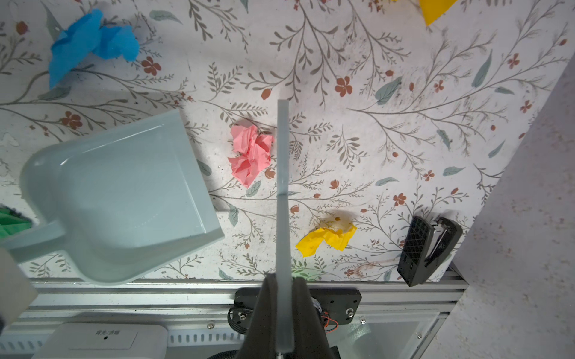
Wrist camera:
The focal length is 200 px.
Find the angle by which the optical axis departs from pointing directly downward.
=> approx. 26 degrees
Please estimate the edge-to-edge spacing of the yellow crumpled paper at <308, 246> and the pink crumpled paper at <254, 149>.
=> approx. 10.1cm
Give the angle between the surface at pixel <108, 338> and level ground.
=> approx. 89 degrees
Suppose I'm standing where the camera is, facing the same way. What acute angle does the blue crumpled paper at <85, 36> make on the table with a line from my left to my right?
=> approx. 14 degrees
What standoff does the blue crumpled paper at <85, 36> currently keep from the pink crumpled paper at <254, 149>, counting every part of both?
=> approx. 8.6cm
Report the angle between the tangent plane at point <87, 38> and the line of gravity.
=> approx. 69 degrees
